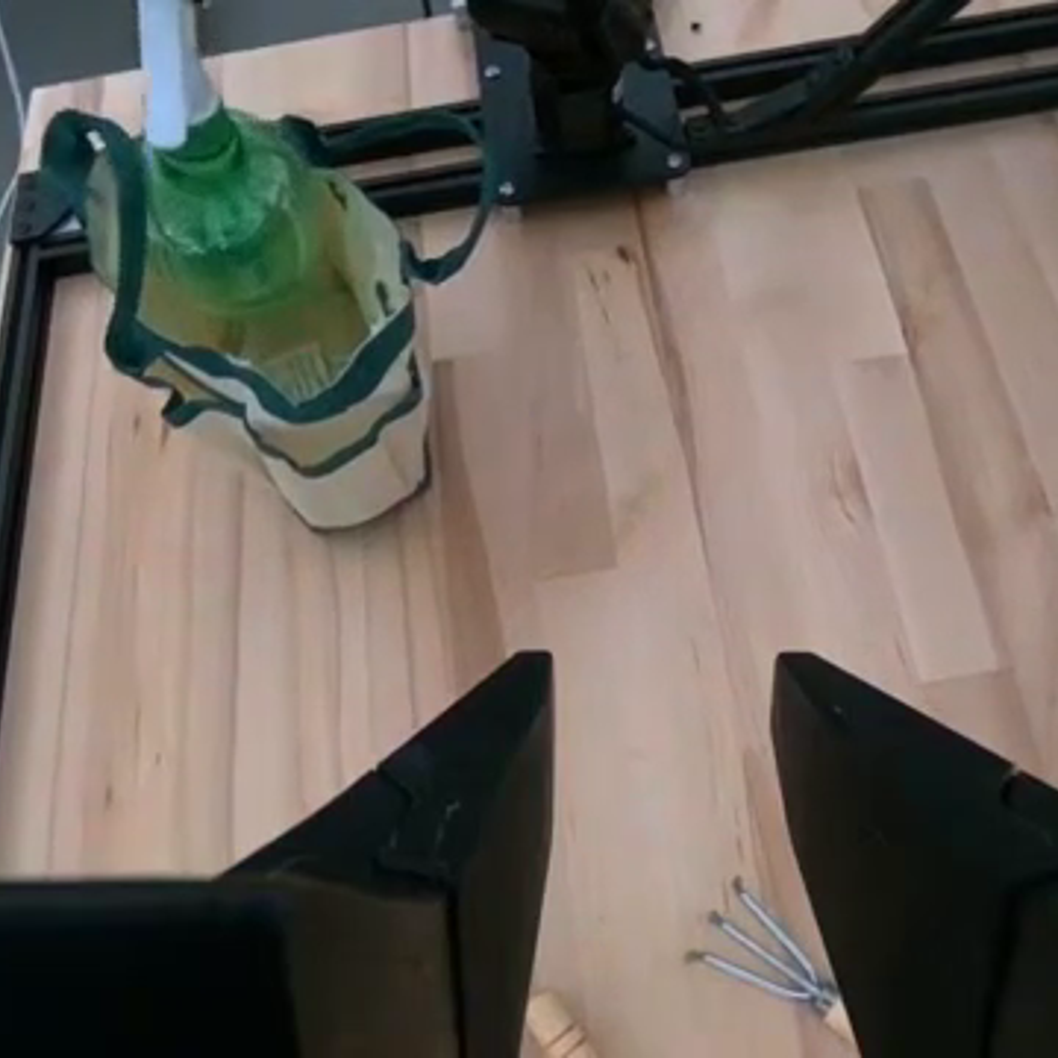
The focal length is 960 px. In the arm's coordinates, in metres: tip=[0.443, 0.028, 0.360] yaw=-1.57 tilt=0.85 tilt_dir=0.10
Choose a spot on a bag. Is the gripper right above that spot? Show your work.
Bag: pixel (336, 439)
Where the gripper would land: (704, 962)
Error right in the picture ≈ -0.156 m
Error up in the picture ≈ 0.218 m
Picture right, in the arm's axes = (cos(yaw), sin(yaw)) = (cos(-1.57), sin(-1.57)) = (0.001, -1.000)
Picture up, in the arm's axes = (-sin(yaw), cos(yaw)) = (1.000, 0.001)
Move = error right * picture right + error up * picture up = -0.156 * (0.001, -1.000) + 0.218 * (1.000, 0.001) = (0.218, 0.156) m
Goal = tip + move = (0.443, 0.028) + (0.218, 0.156) = (0.661, 0.184) m
Distance to move = sqrt(0.218^2 + 0.156^2) = 0.268 m
Lined up (within 0.02 m)? 0.268 >= 0.02, so no
